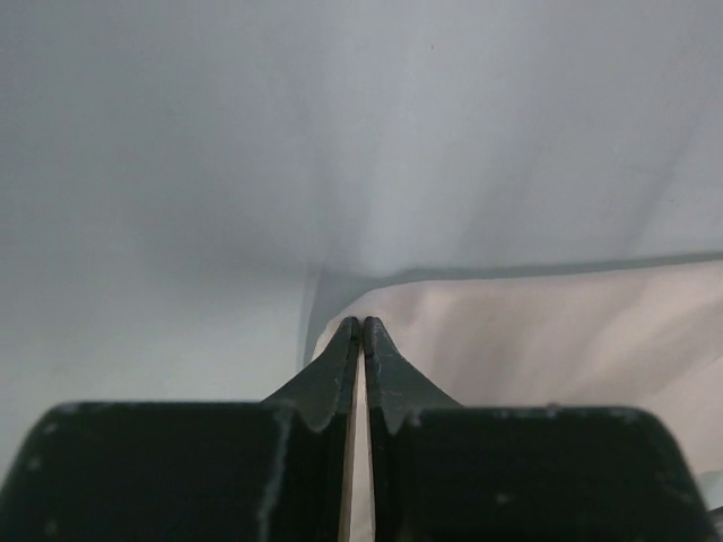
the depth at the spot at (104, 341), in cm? 14.2 centimeters
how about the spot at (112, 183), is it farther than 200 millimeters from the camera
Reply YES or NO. NO
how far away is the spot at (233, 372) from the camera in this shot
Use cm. 16.7 centimeters
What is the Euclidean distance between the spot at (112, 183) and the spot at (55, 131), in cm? 1.7 centimeters
